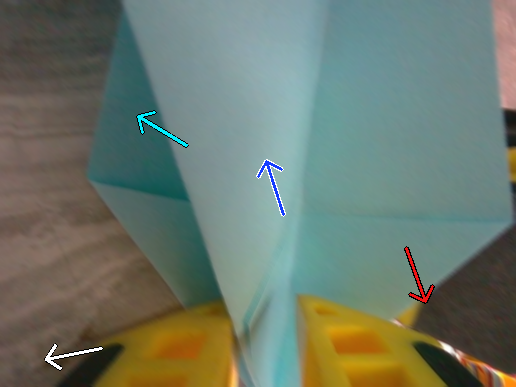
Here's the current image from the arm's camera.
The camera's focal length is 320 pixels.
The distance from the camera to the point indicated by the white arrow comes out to 6.8 cm.
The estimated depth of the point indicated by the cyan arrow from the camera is 6.1 cm.
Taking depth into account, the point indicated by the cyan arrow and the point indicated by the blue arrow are 2.7 cm apart.
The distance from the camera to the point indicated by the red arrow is 8.0 cm.
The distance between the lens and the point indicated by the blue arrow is 6.7 cm.
